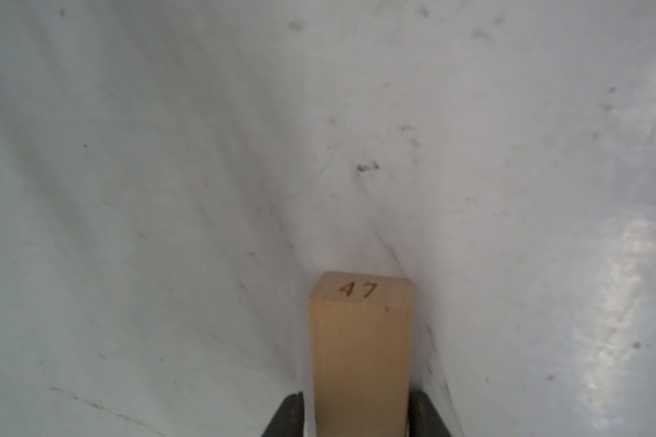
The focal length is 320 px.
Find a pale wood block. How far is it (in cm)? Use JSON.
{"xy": [360, 306], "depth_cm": 7.3}
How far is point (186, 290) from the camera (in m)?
0.10
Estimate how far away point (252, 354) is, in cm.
10.3
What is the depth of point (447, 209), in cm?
7.3
